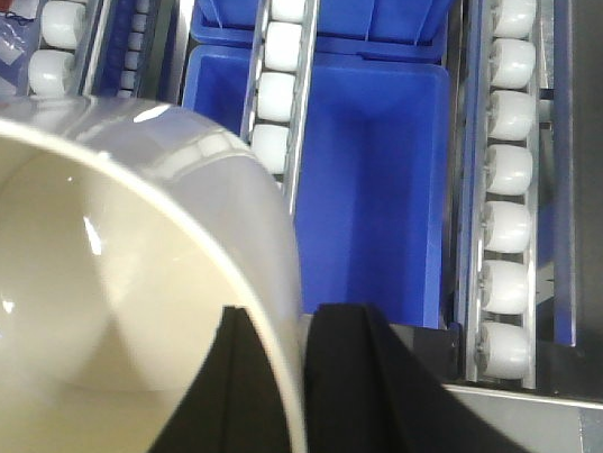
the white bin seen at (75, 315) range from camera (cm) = 17
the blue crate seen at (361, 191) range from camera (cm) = 87
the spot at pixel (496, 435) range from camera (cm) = 7
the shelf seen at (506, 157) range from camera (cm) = 35
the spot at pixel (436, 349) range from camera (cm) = 34
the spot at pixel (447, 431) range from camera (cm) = 7
